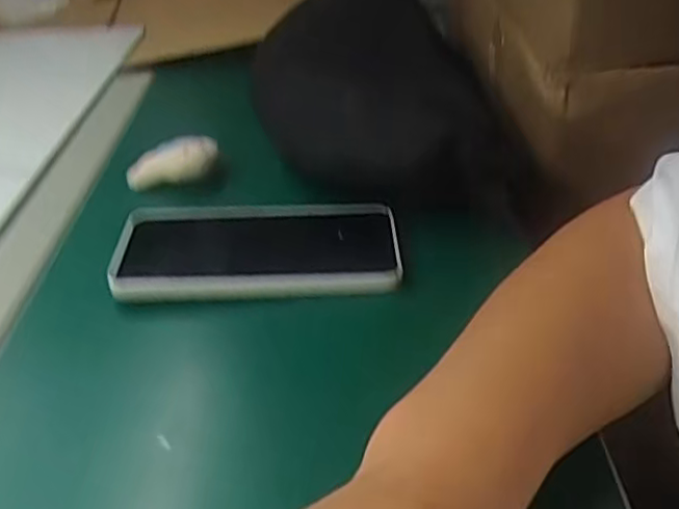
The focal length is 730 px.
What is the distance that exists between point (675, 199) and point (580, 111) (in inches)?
12.19

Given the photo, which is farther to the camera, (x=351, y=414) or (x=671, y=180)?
(x=351, y=414)

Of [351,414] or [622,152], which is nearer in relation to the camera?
[351,414]

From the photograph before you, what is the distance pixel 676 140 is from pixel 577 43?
127mm

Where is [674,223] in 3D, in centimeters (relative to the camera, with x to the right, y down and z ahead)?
(13.4, -1.2, 29.2)

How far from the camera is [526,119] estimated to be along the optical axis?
0.607m

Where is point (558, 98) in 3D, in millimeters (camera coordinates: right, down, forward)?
(184, -131, 612)

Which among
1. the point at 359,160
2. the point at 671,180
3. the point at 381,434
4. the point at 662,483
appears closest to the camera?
the point at 381,434

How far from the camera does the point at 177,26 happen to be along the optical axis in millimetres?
1215

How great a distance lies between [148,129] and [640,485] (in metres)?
0.530

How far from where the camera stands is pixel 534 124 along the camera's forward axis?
0.613m

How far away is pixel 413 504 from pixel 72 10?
41.52 inches

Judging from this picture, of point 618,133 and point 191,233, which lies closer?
point 191,233

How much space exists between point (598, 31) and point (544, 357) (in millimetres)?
376

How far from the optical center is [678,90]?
570mm

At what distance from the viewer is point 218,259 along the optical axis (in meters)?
0.471

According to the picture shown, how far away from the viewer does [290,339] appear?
414 millimetres

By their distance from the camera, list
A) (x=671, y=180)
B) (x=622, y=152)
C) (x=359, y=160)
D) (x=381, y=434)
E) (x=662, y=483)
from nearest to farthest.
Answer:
(x=381, y=434) → (x=671, y=180) → (x=359, y=160) → (x=662, y=483) → (x=622, y=152)

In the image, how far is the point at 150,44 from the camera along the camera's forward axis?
50.18 inches

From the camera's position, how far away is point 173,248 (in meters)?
0.469

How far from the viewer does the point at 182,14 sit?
3.974 feet

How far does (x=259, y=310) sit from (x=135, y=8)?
39.18 inches

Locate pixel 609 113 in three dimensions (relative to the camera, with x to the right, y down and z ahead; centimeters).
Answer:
(21.9, -11.4, 59.0)
